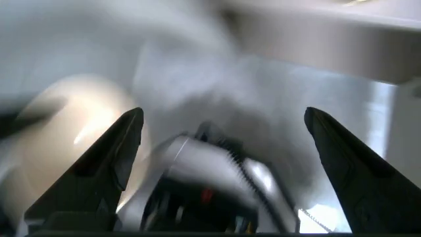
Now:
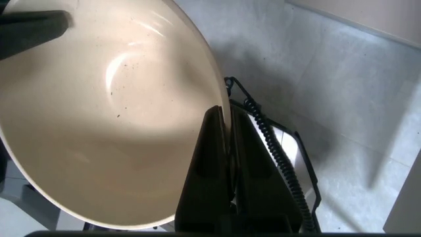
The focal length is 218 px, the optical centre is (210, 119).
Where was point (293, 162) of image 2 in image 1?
[269, 189]
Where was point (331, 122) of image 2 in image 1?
[307, 150]
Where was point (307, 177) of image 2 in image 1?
[283, 202]
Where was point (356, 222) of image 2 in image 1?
out of view
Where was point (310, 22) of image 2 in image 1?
[273, 68]
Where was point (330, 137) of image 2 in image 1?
[309, 164]
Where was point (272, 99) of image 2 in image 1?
[253, 134]
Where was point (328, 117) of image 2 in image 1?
[303, 145]
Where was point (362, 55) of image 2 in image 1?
[320, 89]
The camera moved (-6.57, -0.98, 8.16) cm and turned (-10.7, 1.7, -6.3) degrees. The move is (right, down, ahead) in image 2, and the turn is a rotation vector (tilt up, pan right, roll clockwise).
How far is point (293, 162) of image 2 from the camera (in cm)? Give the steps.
Match in image 1: (269, 189)
Lens distortion: small
Corrected for the turn = (269, 189) rotated by (10.7, -1.7, 6.3) degrees = (254, 151)
Disparity in x = 254 − 293 = -39 px
Pixels from centre = 254 − 210 = 44 px
Depth = (focal length × move right − pixels from centre × move ahead) ÷ disparity = (218 × (-6.57) − 44 × 8.16) ÷ (-39) = (-1432.26 − 359.04) ÷ (-39) = -1791.3 ÷ (-39) = 45.9 cm
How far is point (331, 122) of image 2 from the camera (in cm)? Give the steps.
Match in image 1: (307, 150)
Lens distortion: small
Corrected for the turn = (307, 150) rotated by (10.7, -1.7, 6.3) degrees = (296, 119)
Disparity in x = 296 − 331 = -35 px
Pixels from centre = 296 − 210 = 86 px
Depth = (focal length × move right − pixels from centre × move ahead) ÷ disparity = (218 × (-6.57) − 86 × 8.16) ÷ (-35) = (-1432.26 − 701.76) ÷ (-35) = -2134.02 ÷ (-35) = 61.0 cm
